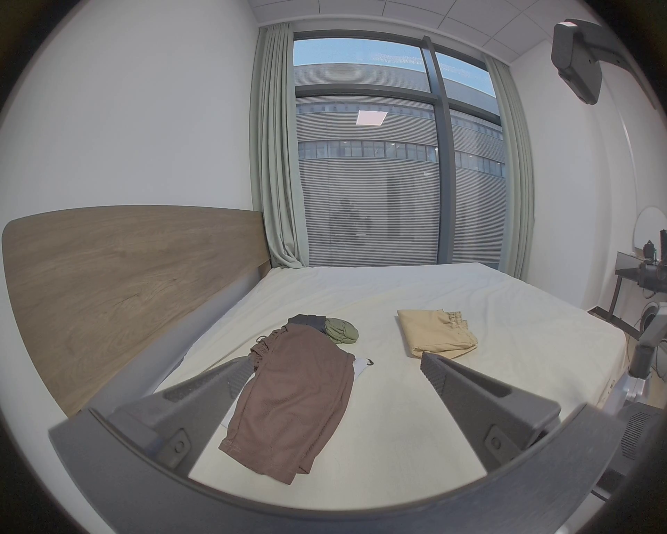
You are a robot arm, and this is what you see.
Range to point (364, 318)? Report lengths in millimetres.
Approximately 706 millimetres.

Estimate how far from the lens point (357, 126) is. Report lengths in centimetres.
Approximately 133.2 centimetres.

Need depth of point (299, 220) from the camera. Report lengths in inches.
Approximately 53.9 inches.

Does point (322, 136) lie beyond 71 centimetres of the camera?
Yes.

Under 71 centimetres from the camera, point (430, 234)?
No.

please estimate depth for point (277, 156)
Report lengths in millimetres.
Approximately 1176 millimetres.

